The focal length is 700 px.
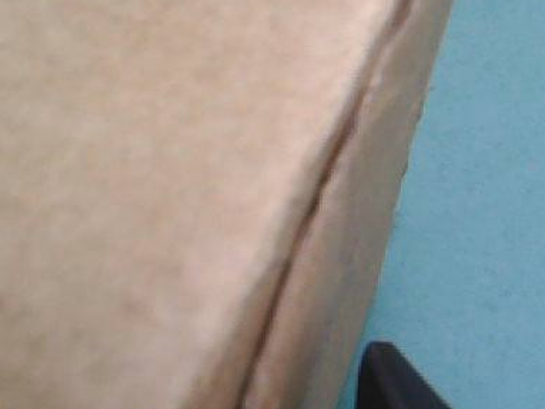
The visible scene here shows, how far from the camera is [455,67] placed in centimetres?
28.7

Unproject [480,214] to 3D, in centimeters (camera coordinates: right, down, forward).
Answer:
(7.8, 0.4, 26.8)

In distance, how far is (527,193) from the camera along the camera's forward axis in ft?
0.881

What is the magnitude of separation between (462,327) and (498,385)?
0.075 ft

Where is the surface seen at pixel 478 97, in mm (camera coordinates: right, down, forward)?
(82, -43, 282)

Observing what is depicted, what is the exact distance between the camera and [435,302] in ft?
0.851

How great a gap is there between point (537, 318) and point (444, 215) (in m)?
0.049

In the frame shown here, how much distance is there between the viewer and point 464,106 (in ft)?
0.923

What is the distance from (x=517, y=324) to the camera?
10.01 inches

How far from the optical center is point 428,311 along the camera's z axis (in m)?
0.258

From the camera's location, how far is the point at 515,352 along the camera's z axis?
0.824 feet

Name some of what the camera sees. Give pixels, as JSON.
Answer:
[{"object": "narrower strip", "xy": [358, 200]}]

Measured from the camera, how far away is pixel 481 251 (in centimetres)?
26.3
